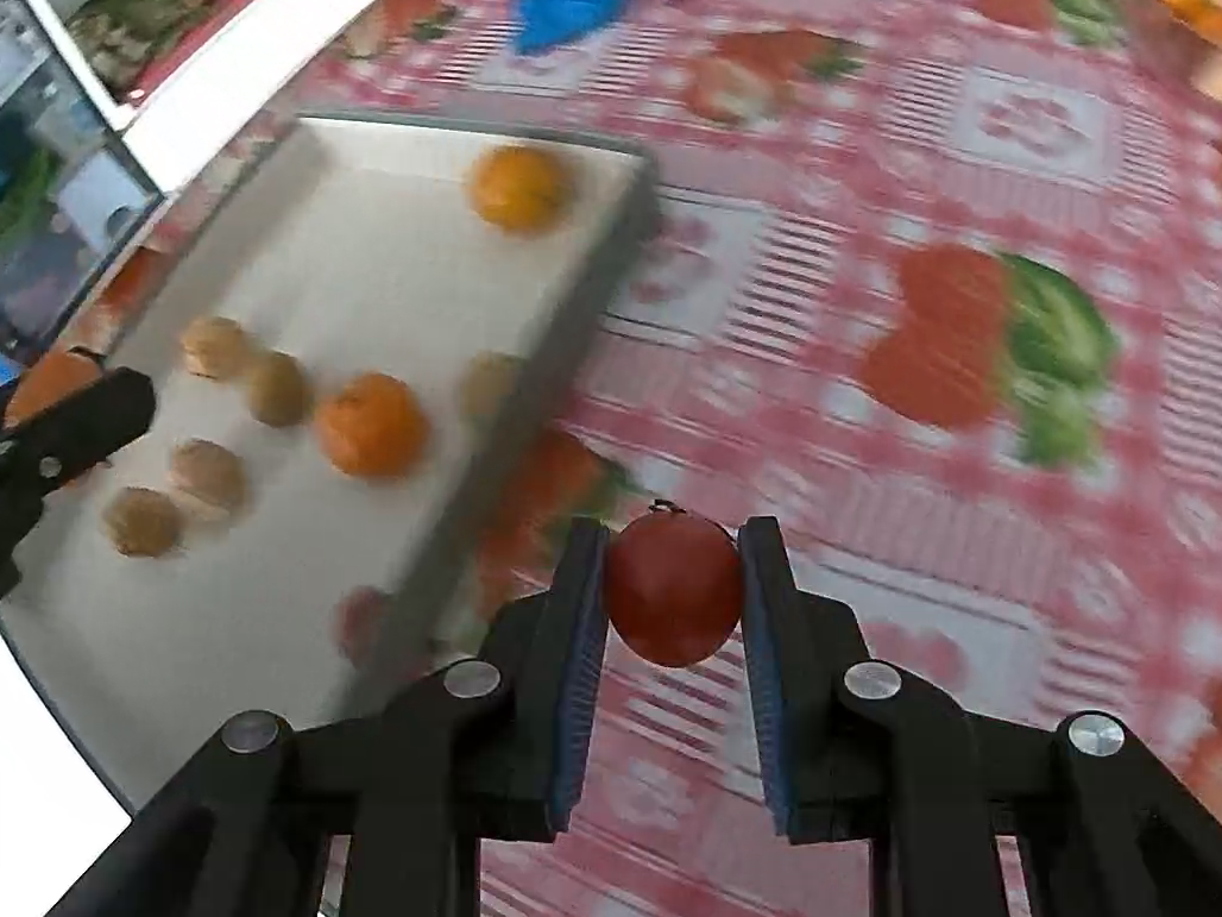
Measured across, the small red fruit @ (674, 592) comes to 2.3 cm.
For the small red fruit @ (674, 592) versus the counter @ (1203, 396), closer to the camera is the small red fruit.
